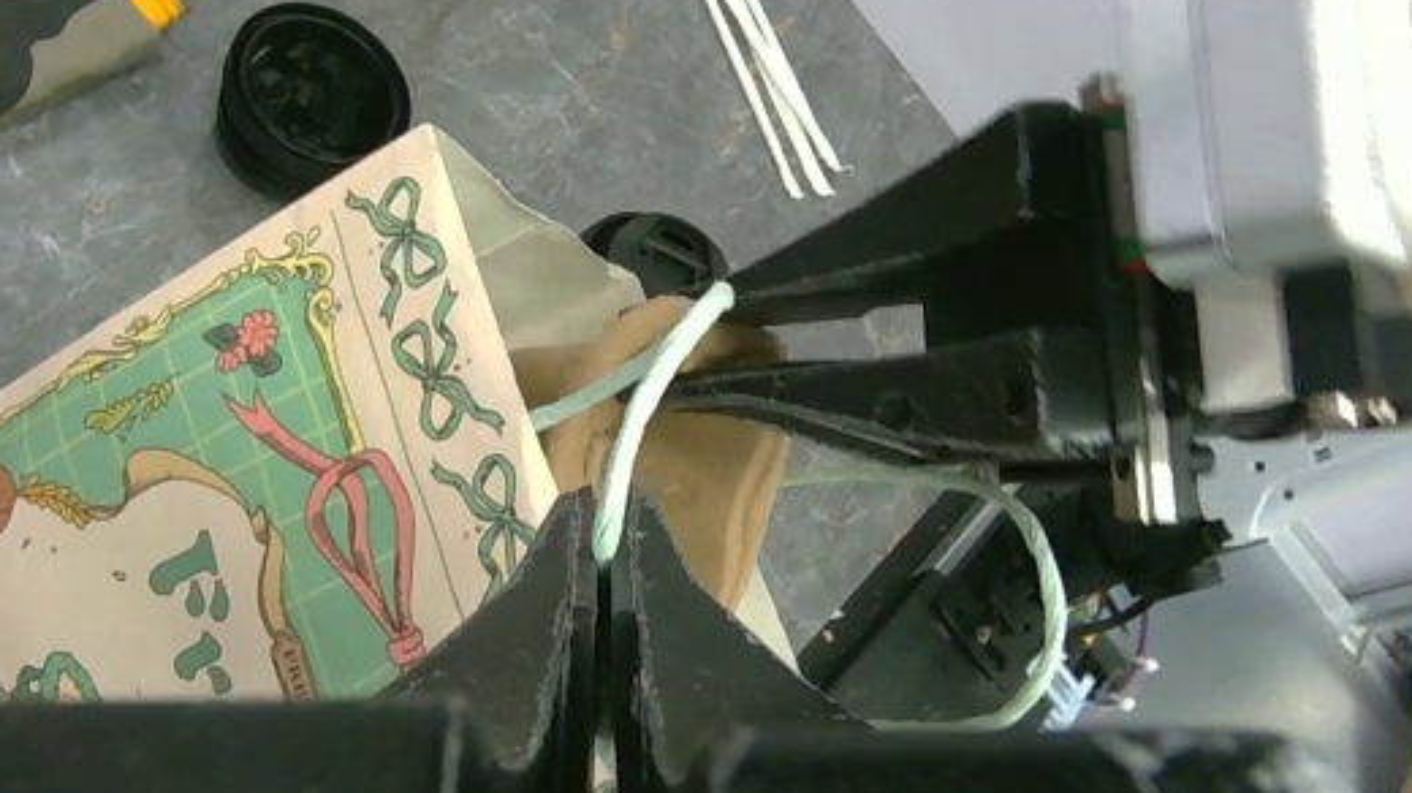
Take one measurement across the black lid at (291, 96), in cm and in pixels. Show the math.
Real span: about 9.5 cm
Endpoints: (219, 140), (381, 42)
Span in pixels = sqrt((381 - 219)^2 + (140 - 42)^2) = 189 px
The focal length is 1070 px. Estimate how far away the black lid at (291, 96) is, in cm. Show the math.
Depth = focal length * real span / span in pixels = 1070 * 9.5 / 189 = 53.8 cm
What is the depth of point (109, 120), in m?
0.509
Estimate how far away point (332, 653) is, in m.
0.221
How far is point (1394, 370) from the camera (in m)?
0.135
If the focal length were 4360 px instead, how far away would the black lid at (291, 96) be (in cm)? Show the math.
Depth = focal length * real span / span in pixels = 4360 * 9.5 / 189 = 219.2 cm
